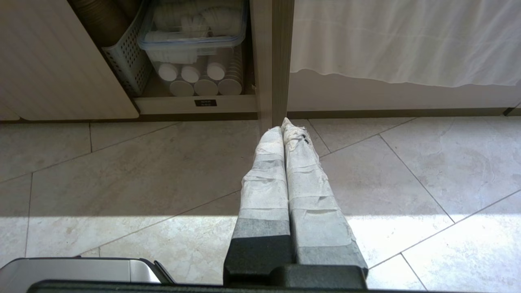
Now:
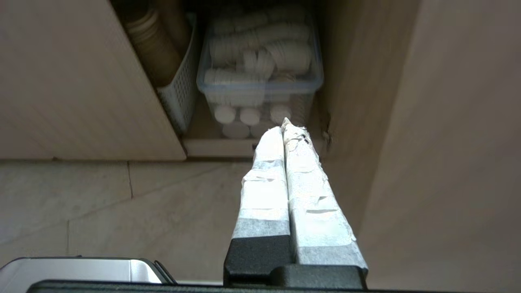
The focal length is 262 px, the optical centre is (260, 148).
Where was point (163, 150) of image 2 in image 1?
[116, 107]
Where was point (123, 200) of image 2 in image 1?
[83, 154]
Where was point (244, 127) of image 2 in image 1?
[188, 86]
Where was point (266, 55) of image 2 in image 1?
[201, 19]
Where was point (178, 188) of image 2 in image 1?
[133, 143]
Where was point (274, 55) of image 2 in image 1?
[208, 19]
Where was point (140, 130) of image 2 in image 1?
[92, 86]
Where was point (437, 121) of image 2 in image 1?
[257, 24]
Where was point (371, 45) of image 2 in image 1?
out of view
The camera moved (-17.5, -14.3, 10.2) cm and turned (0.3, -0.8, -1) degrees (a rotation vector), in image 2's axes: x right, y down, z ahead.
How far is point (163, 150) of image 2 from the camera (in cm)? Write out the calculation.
Match in image 1: (116, 107)
Lens distortion: small
Without the rotation = (116, 107) rotated by (-0.3, 0.8, 1) degrees = (122, 106)
Shift in y = 106 − 150 = -44 px
Pixels from centre = 106 − 148 = -42 px
Depth = (focal length × move down − pixels from centre × move ahead) ÷ shift = (262 × (-14.3) − (-42) × 10.2) ÷ (-44) = (-3746.6 − (-428.4)) ÷ (-44) = -3318.2 ÷ (-44) = 75.4 cm
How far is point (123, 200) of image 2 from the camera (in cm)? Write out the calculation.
Match in image 1: (83, 154)
Lens distortion: small
Without the rotation = (83, 154) rotated by (-0.3, 0.8, 1) degrees = (88, 152)
Shift in y = 152 − 200 = -48 px
Pixels from centre = 152 − 148 = 4 px
Depth = (focal length × move down − pixels from centre × move ahead) ÷ shift = (262 × (-14.3) − 4 × 10.2) ÷ (-48) = (-3746.6 − 40.8) ÷ (-48) = -3787.4 ÷ (-48) = 78.9 cm
